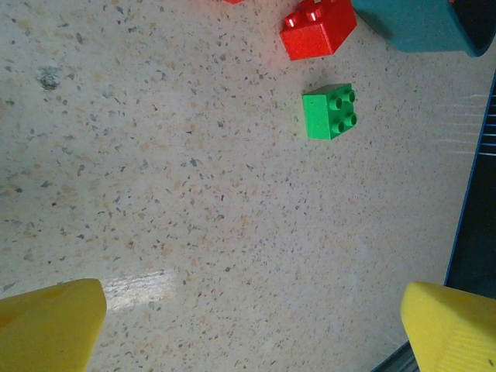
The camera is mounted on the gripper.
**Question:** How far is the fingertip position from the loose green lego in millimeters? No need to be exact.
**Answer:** 145

